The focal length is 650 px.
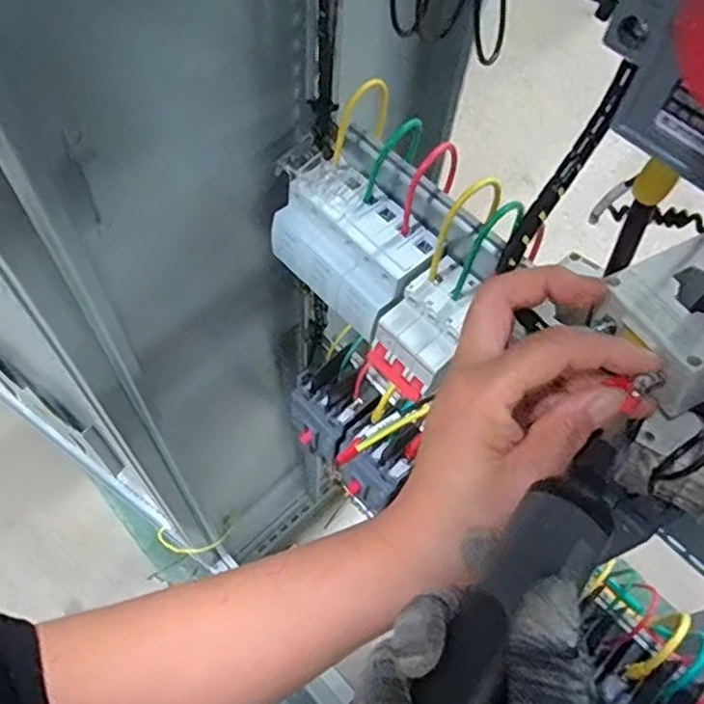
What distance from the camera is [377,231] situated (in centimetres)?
45.2

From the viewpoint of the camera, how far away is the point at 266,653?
28.3 cm

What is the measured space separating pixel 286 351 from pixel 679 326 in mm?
548

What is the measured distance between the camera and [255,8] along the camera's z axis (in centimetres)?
41.6

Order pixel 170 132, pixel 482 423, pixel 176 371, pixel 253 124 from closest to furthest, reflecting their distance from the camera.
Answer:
pixel 482 423
pixel 170 132
pixel 253 124
pixel 176 371

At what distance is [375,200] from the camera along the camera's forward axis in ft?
1.516

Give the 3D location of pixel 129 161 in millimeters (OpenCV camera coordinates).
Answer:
(-143, -122, 419)

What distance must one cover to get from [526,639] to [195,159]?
389 millimetres

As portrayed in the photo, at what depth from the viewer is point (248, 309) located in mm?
658

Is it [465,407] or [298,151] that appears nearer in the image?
[465,407]

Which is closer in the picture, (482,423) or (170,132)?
(482,423)

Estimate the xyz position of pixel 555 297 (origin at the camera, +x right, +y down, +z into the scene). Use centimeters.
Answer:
(9.2, -2.5, 29.7)

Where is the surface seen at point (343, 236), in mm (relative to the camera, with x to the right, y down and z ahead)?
(-6, -79, 449)

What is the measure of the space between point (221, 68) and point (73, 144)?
0.371ft

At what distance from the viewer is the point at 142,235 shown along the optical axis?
1.600 ft

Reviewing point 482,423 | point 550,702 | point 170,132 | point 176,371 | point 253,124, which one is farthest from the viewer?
point 176,371

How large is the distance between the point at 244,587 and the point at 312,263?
24.2cm

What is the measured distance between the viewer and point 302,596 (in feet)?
0.938

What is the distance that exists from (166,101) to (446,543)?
1.039ft

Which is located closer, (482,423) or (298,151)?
(482,423)

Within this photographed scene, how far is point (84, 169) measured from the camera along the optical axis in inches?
15.38

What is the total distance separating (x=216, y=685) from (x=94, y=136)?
30.4 cm

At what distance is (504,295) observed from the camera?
11.69 inches
